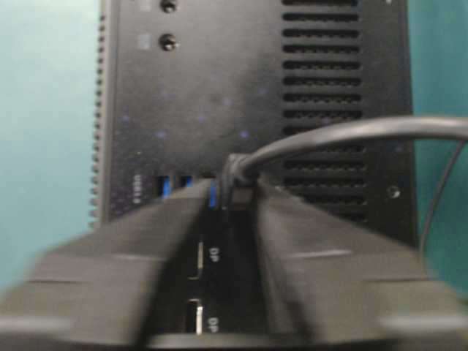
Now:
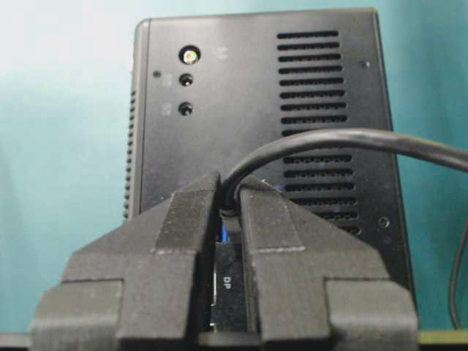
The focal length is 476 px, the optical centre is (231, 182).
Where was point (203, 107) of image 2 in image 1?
[189, 42]
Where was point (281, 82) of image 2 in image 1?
[284, 16]
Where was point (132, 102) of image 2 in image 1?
[101, 29]
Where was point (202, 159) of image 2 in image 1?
[187, 106]
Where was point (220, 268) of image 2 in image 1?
[207, 239]
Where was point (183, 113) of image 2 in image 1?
[164, 48]
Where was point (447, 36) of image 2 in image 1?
out of view
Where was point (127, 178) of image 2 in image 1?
[96, 125]
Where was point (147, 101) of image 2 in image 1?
[120, 29]
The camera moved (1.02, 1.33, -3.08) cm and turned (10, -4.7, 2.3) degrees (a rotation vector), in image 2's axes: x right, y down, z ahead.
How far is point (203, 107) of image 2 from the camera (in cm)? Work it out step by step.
Same point in image 1: (189, 42)
Lens distortion: small
Corrected for the turn = (189, 42) rotated by (-10, 4.7, -2.3) degrees = (225, 130)
Disparity in y = 130 - 107 = 23 px
Pixels from centre = 130 - 182 = -52 px
Depth = (focal length × move down - pixels from centre × move ahead) / disparity = (476 × 1.33 - (-52) × (-3.08)) / 23 = (633.08 - 160.16) / 23 = 472.92 / 23 = 20.6 cm
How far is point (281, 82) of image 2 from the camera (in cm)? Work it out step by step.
Same point in image 1: (284, 16)
Lens distortion: small
Corrected for the turn = (284, 16) rotated by (-10, 4.7, -2.3) degrees = (316, 101)
Disparity in x = 316 - 281 = 35 px
Pixels from centre = 316 - 231 = 85 px
Depth = (focal length × move right - pixels from centre × move ahead) / disparity = (476 × 1.02 - 85 × (-3.08)) / 35 = (485.52 - (-261.8)) / 35 = 747.32 / 35 = 21.4 cm
